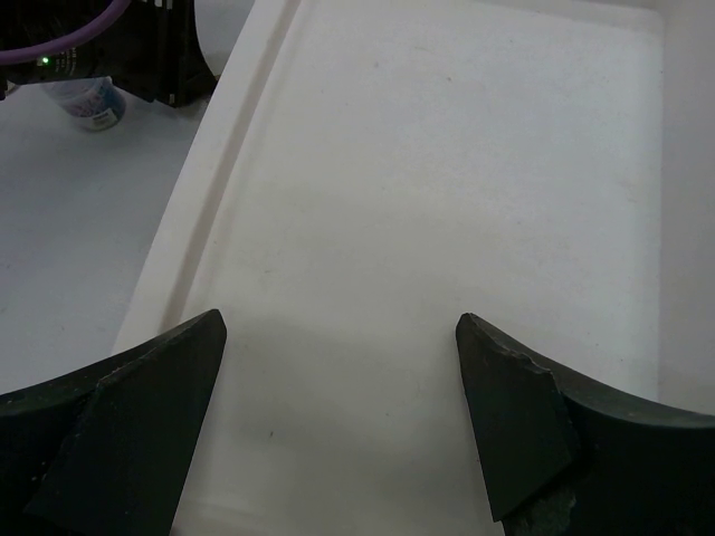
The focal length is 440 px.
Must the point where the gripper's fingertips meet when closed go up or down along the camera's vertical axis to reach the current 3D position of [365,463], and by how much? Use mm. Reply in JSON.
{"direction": "down", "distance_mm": 43}

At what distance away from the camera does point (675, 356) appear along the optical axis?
0.14m

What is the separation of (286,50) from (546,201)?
126 millimetres

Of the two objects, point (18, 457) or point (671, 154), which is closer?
point (18, 457)

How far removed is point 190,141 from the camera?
18.34 inches

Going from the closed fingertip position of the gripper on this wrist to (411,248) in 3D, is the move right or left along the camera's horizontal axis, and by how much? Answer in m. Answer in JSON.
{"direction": "right", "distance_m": 0.026}

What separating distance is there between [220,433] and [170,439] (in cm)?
3.0

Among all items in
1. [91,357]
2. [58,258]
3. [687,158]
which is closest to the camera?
[687,158]

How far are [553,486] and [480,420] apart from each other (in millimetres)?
45

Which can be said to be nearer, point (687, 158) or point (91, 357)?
point (687, 158)

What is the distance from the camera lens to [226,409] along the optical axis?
141mm

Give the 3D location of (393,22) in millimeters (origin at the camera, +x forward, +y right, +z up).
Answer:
(193, 16, 112)

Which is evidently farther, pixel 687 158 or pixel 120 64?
pixel 120 64

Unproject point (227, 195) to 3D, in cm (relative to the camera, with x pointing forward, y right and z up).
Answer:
(16.7, -5.0, 3.0)

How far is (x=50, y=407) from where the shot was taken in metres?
0.07

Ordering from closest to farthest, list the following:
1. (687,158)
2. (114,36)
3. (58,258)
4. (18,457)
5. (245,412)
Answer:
(18,457) < (245,412) < (687,158) < (114,36) < (58,258)

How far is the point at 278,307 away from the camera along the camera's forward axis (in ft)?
0.50

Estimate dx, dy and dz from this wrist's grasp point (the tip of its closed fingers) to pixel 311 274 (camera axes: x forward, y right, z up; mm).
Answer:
(7, -10, 17)

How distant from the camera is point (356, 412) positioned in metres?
0.14

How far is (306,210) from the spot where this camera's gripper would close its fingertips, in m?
0.04

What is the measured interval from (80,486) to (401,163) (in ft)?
0.46

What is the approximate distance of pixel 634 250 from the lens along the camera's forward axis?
15.5cm

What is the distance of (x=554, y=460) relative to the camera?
0.08 meters

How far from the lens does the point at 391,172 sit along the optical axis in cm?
16.9

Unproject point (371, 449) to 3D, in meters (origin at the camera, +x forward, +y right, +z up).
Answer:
(0.138, 0.004, -0.055)

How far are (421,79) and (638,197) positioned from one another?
0.10 metres

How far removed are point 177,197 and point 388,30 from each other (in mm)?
116
